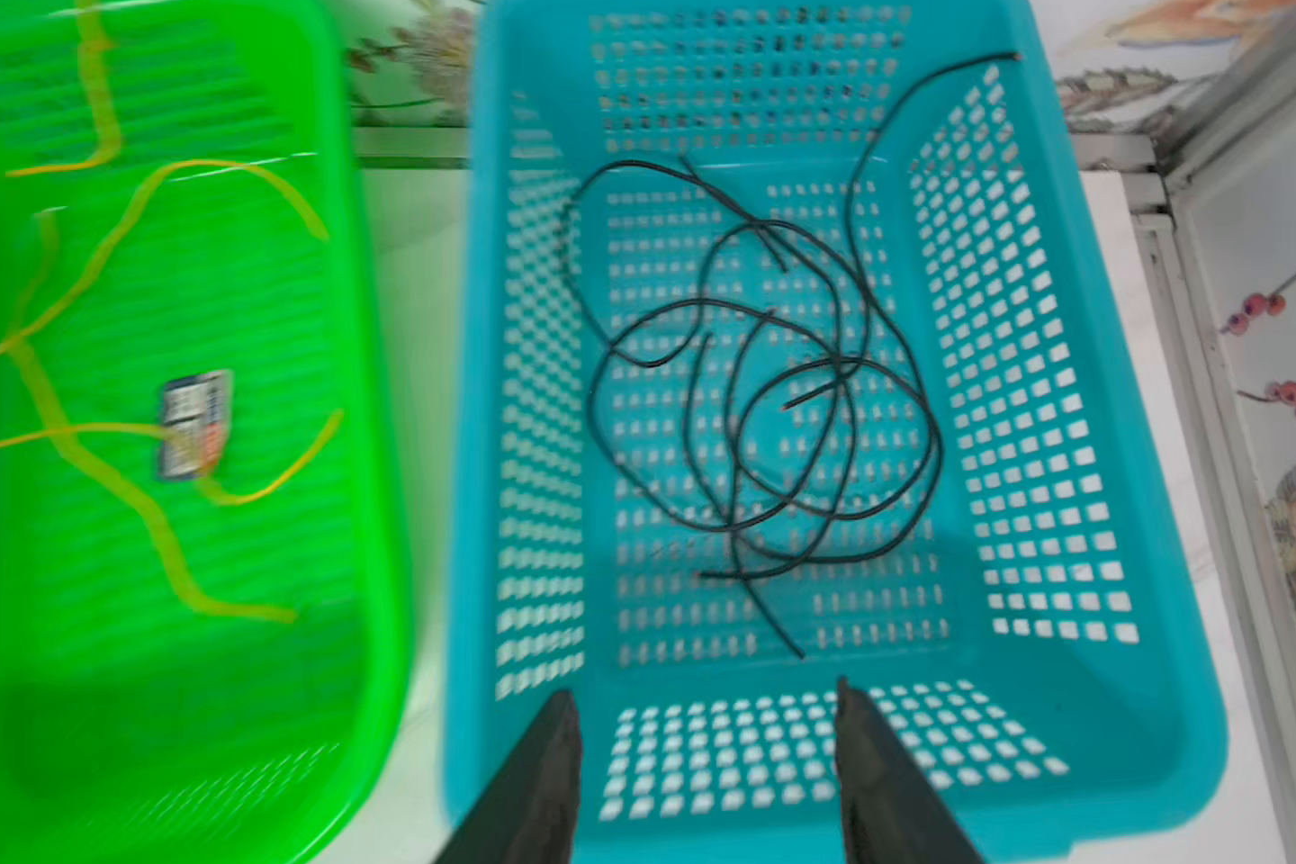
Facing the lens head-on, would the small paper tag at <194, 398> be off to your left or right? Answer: Right.
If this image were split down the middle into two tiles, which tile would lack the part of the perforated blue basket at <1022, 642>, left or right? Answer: Left.
